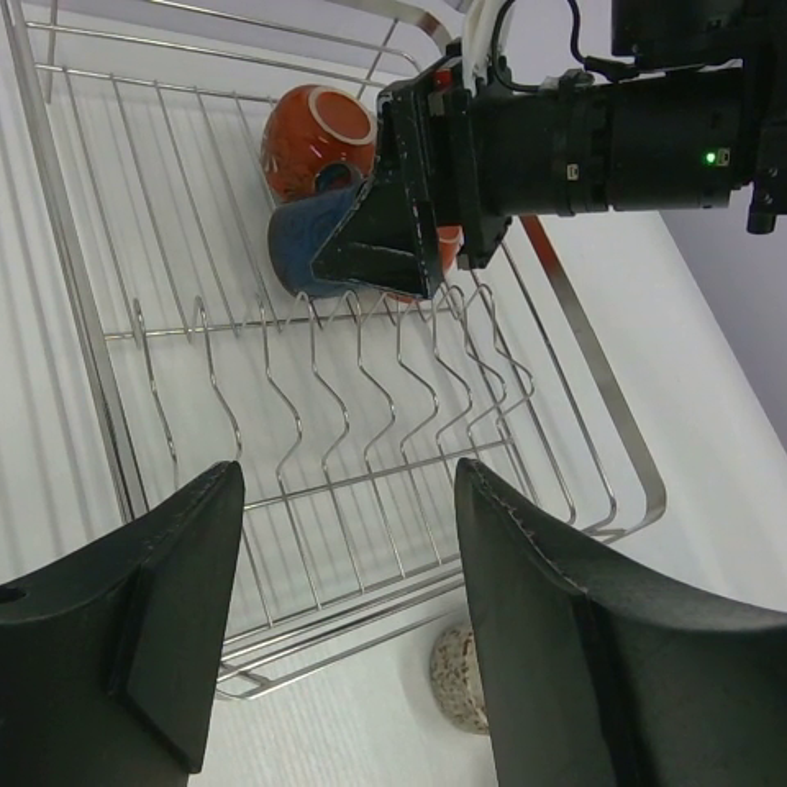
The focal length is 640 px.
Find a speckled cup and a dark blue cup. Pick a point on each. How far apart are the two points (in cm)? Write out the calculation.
Speckled cup: at (453, 663), depth ≈ 37.6 cm
Dark blue cup: at (304, 225), depth ≈ 37.1 cm
Gap across the image ≈ 27.1 cm
Depth gap = 37.6 - 37.1 = 0.5 cm
Straight-line distance = √(gap across the image² + depth gap²) = √(27.1² + 0.5²) = 27.1 cm
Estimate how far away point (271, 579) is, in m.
0.359
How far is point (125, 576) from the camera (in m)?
0.082
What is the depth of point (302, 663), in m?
0.352
